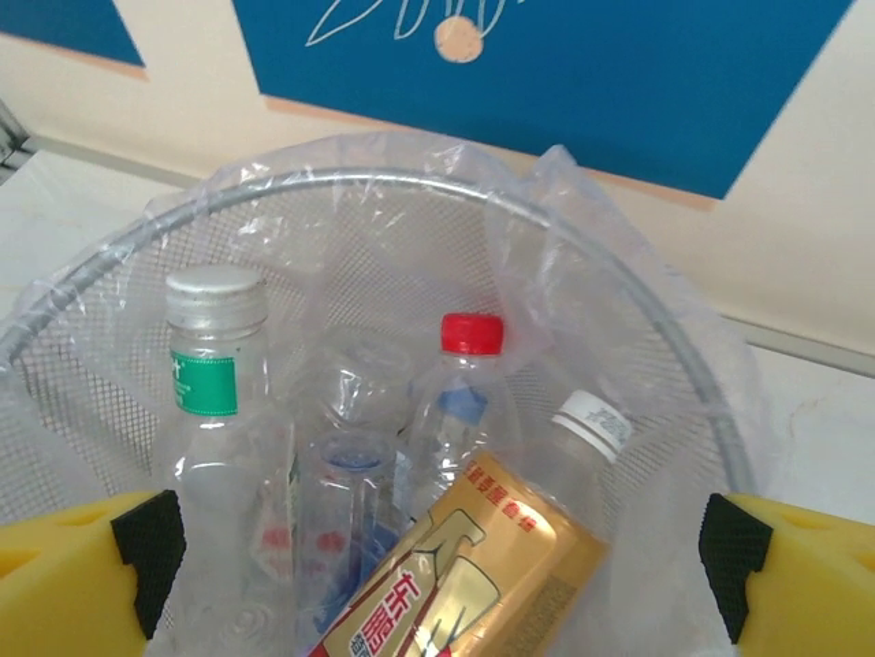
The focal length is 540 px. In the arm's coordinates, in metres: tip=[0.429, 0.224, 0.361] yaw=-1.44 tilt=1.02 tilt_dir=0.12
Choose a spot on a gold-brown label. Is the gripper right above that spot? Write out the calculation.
Gold-brown label: at (527, 548)
Going straight down, the gripper lands at: (433, 593)
Offset right in the picture ≈ 0.033 m
Offset up in the picture ≈ 0.014 m
Picture right, in the arm's axes = (cos(yaw), sin(yaw)) = (cos(-1.44), sin(-1.44)) = (0.130, -0.991)
Picture up, in the arm's axes = (-sin(yaw), cos(yaw)) = (0.991, 0.130)
Move = offset right · picture right + offset up · picture up = 0.033 · (0.130, -0.991) + 0.014 · (0.991, 0.130) = (0.018, -0.031) m
New position = tip + move = (0.429, 0.224) + (0.018, -0.031) = (0.447, 0.193) m
Length of the move = √(0.018² + (-0.031)²) = 0.036 m
Lined up (within 0.02 m)? 0.036 ≥ 0.02, so no
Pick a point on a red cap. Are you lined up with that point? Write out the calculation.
Red cap: at (472, 334)
Going straight down, the gripper lands at: (433, 593)
Offset right in the picture ≈ 0.017 m
Offset up in the picture ≈ 0.115 m
Picture right, in the arm's axes = (cos(yaw), sin(yaw)) = (cos(-1.44), sin(-1.44)) = (0.130, -0.991)
Picture up, in the arm's axes = (-sin(yaw), cos(yaw)) = (0.991, 0.130)
Move = offset right · picture right + offset up · picture up = 0.017 · (0.130, -0.991) + 0.115 · (0.991, 0.130) = (0.116, -0.002) m
New position = tip + move = (0.429, 0.224) + (0.116, -0.002) = (0.545, 0.222) m
Length of the move = √(0.116² + (-0.002)²) = 0.116 m
Lined up (within 0.02 m)? 0.116 ≥ 0.02, so no
